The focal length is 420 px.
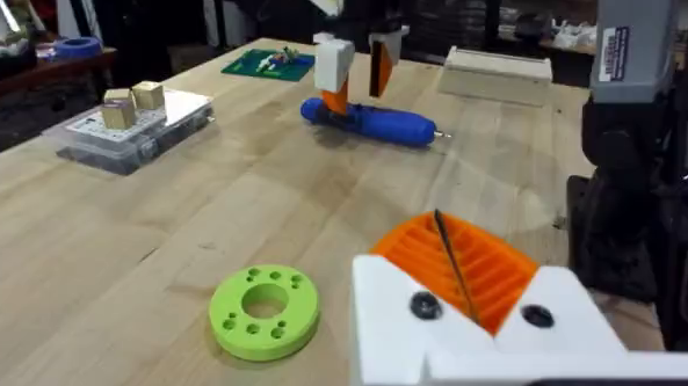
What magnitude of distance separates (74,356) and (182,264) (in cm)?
11.4

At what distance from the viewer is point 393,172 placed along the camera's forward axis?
1.835 ft

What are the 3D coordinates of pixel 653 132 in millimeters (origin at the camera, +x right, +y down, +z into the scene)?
(255, -49, 355)

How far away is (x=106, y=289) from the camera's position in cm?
37.1

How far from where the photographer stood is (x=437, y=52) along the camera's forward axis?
1.99m

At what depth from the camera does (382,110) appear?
2.033ft

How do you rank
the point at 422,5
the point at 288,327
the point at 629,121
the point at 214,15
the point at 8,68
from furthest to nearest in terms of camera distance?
the point at 214,15
the point at 422,5
the point at 8,68
the point at 629,121
the point at 288,327

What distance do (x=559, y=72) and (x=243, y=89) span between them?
142.7 cm

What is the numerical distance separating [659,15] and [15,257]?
0.59 metres

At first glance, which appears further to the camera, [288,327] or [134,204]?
[134,204]

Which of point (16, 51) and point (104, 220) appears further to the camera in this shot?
point (16, 51)

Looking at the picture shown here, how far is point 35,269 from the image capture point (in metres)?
0.39

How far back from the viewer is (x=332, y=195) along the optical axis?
1.670ft

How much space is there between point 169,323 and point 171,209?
16.5cm

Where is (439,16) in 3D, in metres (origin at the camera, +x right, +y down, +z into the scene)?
(0.424, -0.786, 1.914)

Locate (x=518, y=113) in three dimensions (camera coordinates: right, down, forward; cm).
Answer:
(30.2, -13.8, 74.4)

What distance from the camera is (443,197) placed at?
0.52 meters

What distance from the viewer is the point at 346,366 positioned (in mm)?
320

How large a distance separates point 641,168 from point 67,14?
266.4 centimetres

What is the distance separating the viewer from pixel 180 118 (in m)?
0.60

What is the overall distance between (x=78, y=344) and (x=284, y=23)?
1.68 m

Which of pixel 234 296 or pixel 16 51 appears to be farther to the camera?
pixel 16 51

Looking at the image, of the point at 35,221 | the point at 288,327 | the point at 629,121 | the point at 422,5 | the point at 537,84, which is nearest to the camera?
the point at 288,327
